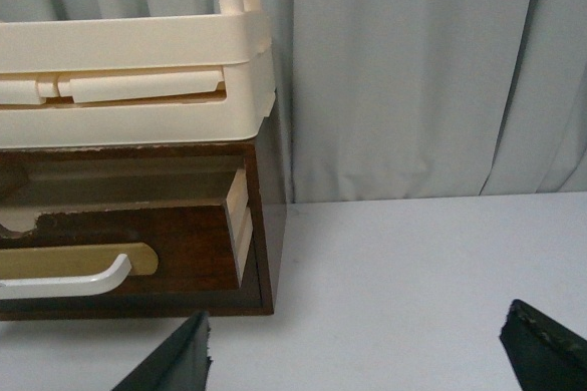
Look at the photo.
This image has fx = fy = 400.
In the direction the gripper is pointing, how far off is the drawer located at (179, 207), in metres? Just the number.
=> 0.185
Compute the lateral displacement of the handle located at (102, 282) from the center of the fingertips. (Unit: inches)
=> left: 6.1
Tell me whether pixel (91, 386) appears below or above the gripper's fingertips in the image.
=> below
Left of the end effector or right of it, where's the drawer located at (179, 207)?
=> left
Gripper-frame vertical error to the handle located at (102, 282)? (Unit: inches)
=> down: 4.3
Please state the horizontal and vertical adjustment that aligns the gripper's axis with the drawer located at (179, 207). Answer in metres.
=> left: 0.103; down: 0.067
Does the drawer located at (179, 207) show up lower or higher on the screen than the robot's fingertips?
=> higher
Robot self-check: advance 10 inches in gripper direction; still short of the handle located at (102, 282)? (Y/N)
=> N
